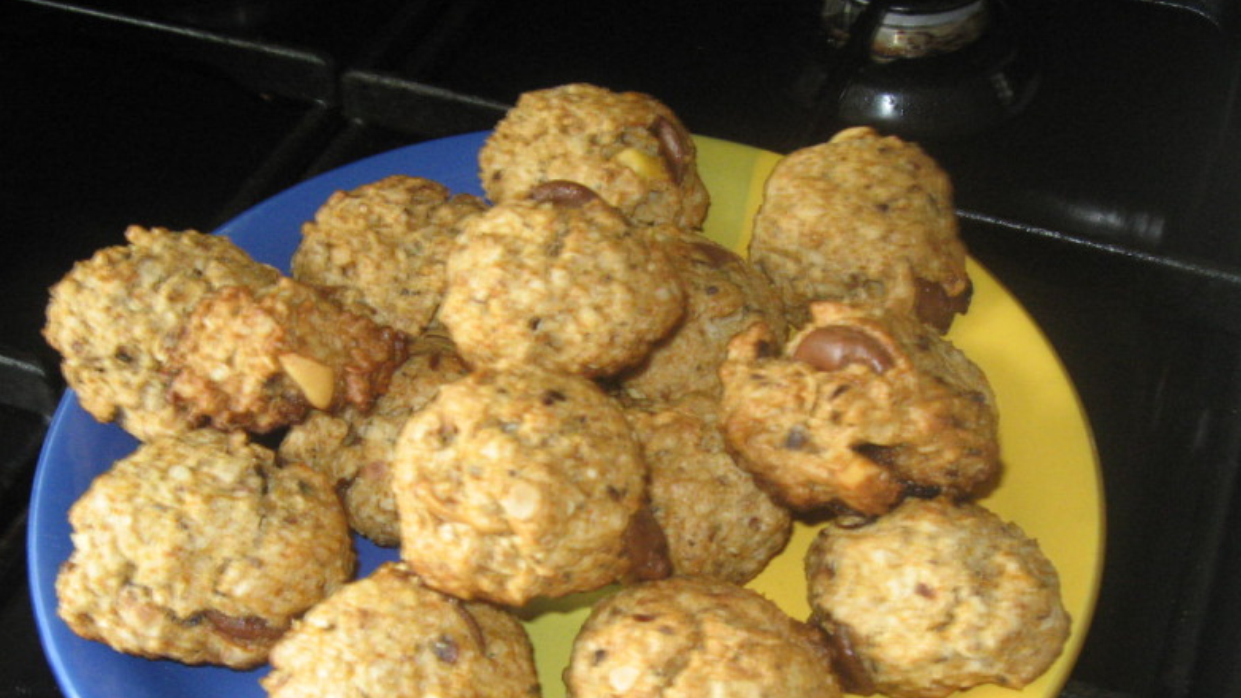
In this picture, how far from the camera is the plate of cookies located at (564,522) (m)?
0.397 m
